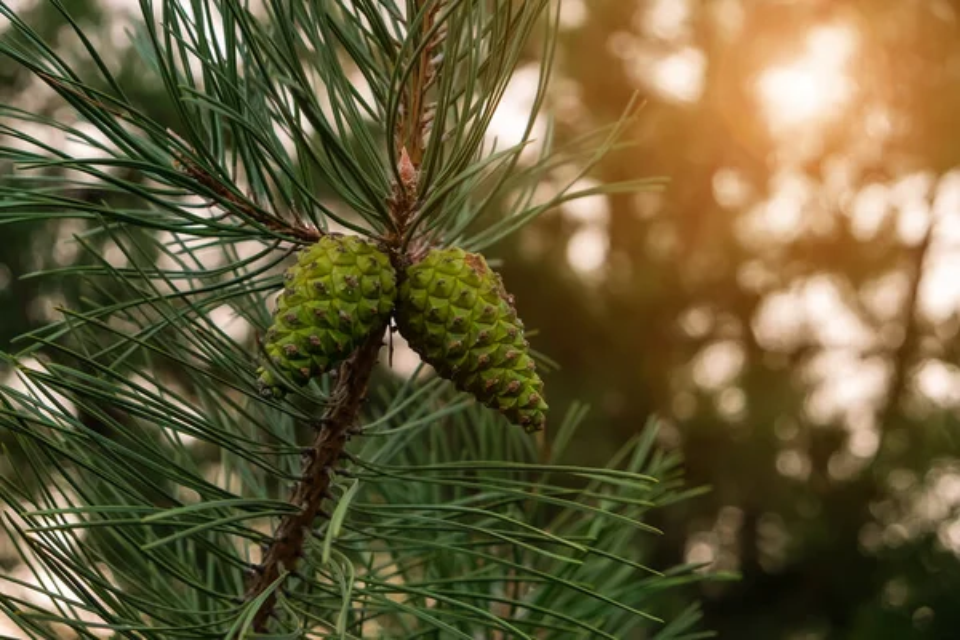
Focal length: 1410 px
0.01 meters wide hole, the green pine cone at (471,333) pass or not
Reply YES or NO.
Answer:
NO
Measure the green pine cone at (471,333) for me, longest side.
Answer:
0.05 meters
